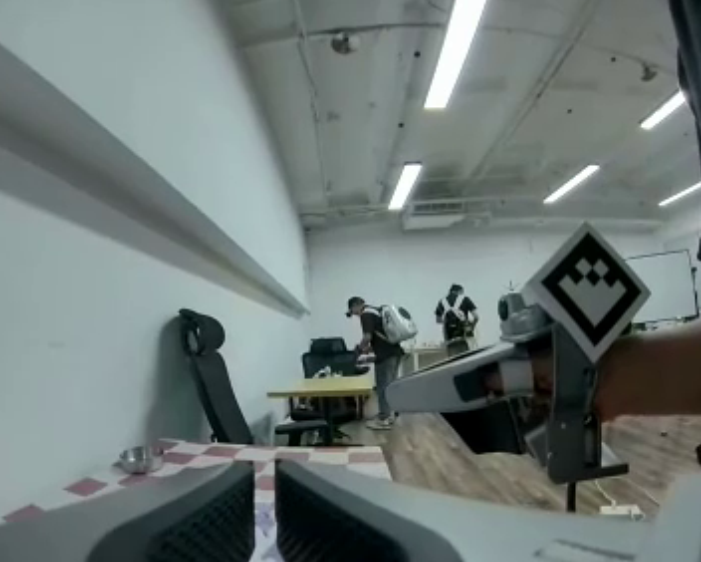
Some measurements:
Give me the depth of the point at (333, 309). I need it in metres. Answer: 4.883 m
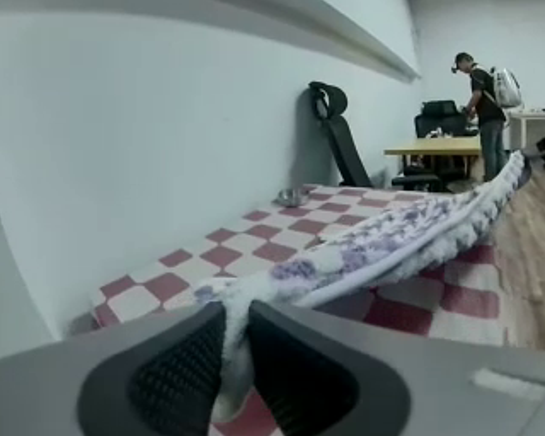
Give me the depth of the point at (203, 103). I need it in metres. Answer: 0.629 m
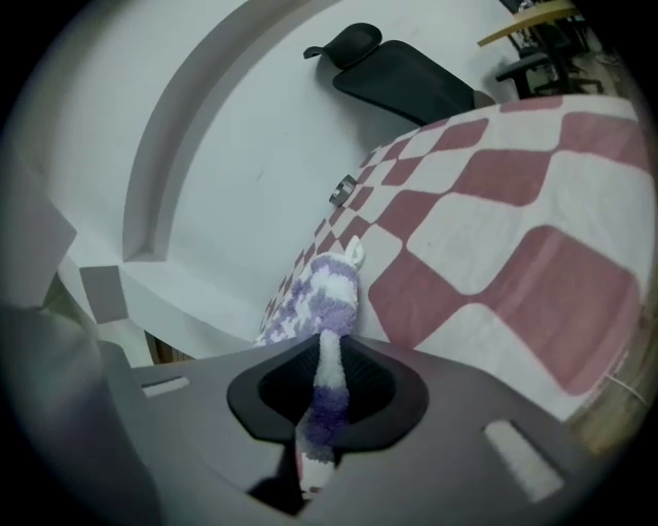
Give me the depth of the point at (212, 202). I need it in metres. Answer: 0.504 m
